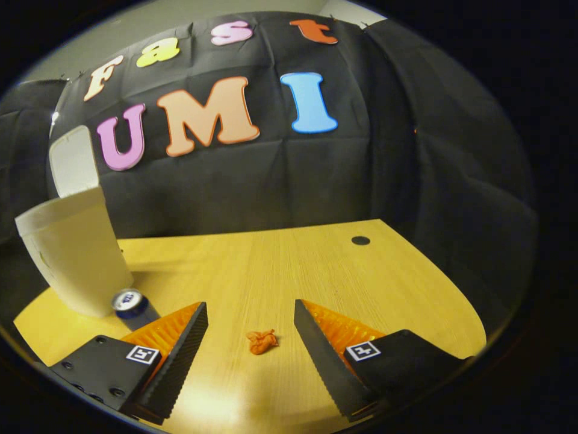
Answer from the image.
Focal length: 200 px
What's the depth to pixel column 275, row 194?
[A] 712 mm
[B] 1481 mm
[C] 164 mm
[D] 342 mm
A
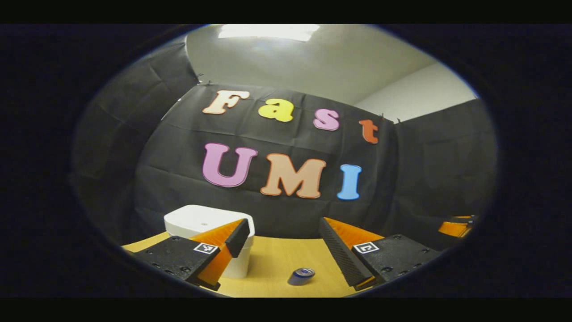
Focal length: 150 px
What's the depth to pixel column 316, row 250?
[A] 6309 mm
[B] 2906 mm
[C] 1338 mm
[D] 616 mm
D
